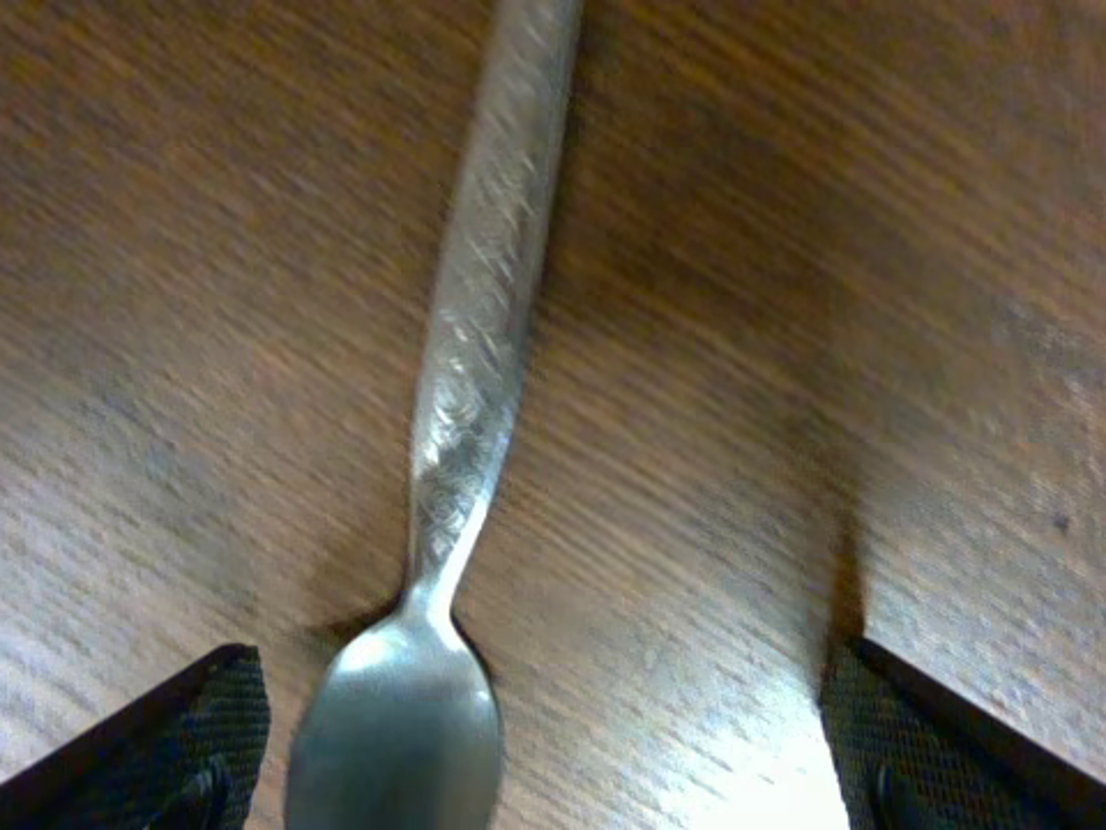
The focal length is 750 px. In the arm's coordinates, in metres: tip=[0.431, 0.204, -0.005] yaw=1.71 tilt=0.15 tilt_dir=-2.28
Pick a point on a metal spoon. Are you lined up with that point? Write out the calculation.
Metal spoon: pixel (397, 745)
Spot straight below the gripper: (547, 654)
Gap right in the image ≈ -0.020 m
Gap up in the image ≈ -0.013 m
Image right, in the arm's axes = (cos(yaw), sin(yaw)) = (cos(1.71), sin(1.71)) = (-0.139, 0.990)
Image up, in the arm's axes = (-sin(yaw), cos(yaw)) = (-0.990, -0.139)
Move = gap right × image right + gap up × image up = -0.020 × (-0.139, 0.990) + (-0.013) × (-0.990, -0.139) = (0.016, -0.018) m
Target = tip + move = (0.431, 0.204) + (0.016, -0.018) = (0.447, 0.186) m
Length of the move = √(0.016² + (-0.018)²) = 0.024 m
Lined up (within 0.02 m)? 0.024 ≥ 0.02, so no
